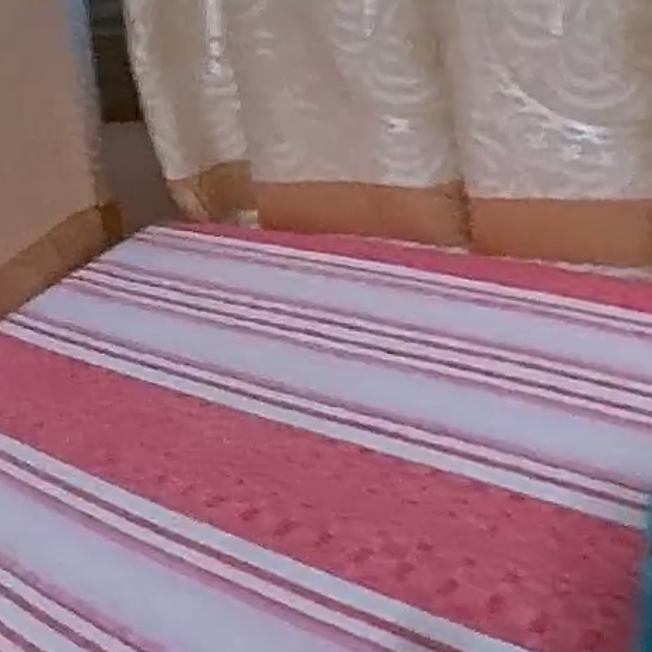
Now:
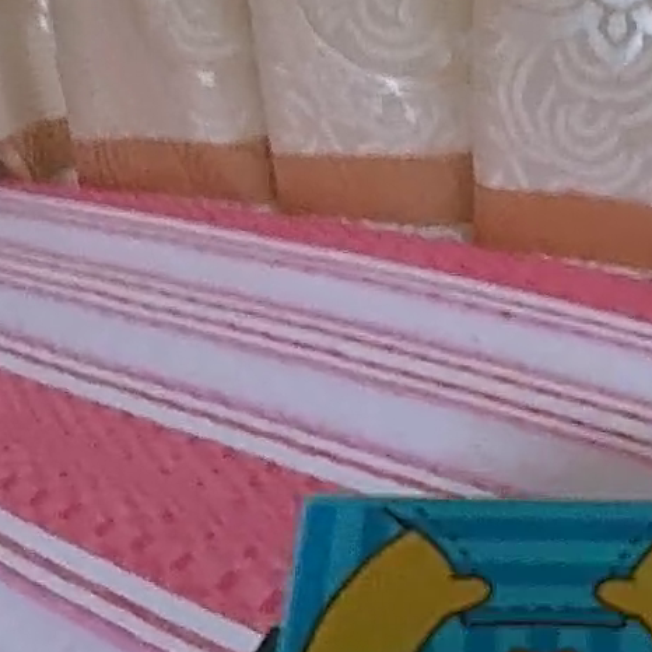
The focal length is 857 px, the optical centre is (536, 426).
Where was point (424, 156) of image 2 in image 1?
[620, 200]
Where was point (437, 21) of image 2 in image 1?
[632, 72]
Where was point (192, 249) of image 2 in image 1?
[394, 290]
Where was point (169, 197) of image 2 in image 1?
[359, 239]
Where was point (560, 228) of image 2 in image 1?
out of view
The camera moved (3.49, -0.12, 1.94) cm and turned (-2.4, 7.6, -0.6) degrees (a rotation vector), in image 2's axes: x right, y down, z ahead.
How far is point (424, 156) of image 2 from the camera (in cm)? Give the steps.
In image 1: (620, 200)
Lens distortion: too large to triangulate
Estimated depth ≈ 33.4 cm
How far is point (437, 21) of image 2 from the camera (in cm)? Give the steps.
In image 1: (632, 72)
Lens distortion: too large to triangulate
Estimated depth ≈ 29.8 cm
